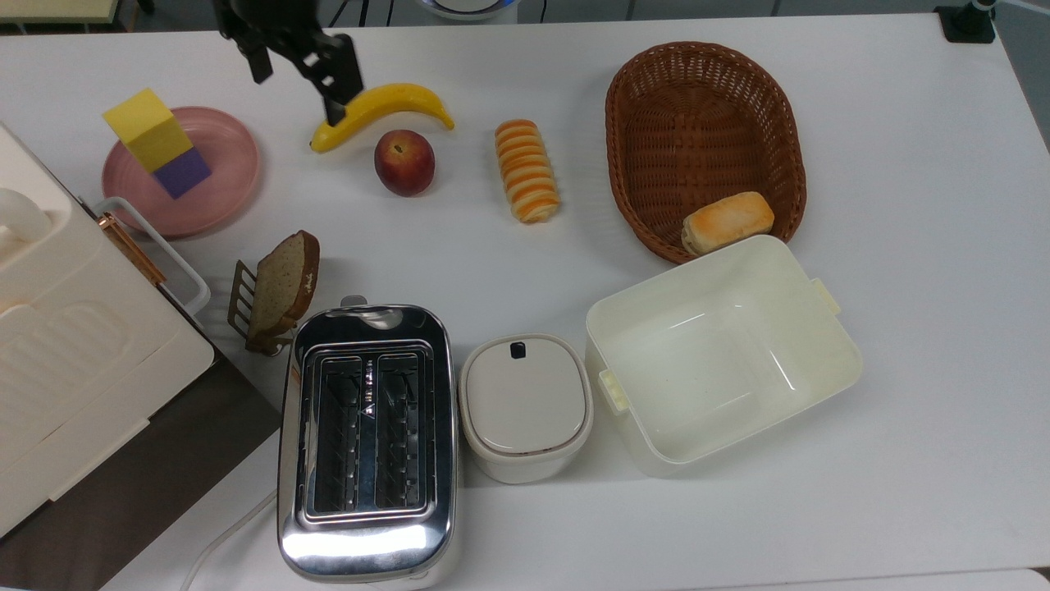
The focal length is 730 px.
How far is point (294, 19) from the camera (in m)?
0.603
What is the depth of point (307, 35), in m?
0.622
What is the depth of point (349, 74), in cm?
64.5
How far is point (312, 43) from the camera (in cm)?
62.7
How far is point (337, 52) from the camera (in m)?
0.620
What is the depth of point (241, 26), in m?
0.689
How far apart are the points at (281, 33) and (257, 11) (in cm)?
4.4
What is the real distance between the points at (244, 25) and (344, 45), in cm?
13.5
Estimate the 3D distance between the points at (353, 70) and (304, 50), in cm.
4.4
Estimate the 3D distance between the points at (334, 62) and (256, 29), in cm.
7.9
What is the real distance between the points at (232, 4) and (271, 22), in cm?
3.6
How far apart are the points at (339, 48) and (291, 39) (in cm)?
4.8
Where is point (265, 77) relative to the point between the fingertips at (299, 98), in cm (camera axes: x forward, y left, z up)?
0.8, 3.6, 2.3
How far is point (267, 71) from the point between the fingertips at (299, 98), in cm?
4.4
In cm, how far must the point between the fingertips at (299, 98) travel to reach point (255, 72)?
4.7
